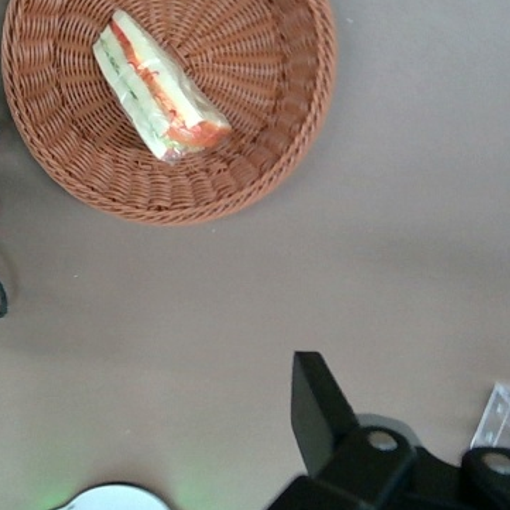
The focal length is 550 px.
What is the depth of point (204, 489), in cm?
68.4
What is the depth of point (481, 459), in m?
0.097
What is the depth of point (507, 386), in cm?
63.1
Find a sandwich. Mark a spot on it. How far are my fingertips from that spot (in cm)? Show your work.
Where the fingertips would meet: pixel (135, 359), depth: about 16.3 cm
Sandwich: pixel (156, 103), depth: about 44.2 cm
Forward = object depth - fingertip depth = 44.2 - 16.3 = 27.9 cm
Right of the fingertips: about -0.4 cm
Down from the fingertips: about -11.7 cm
Total distance = sqrt(forward^2 + right^2 + down^2) = sqrt(27.9^2 + (-0.4)^2 + (-11.7)^2) = 30.3 cm
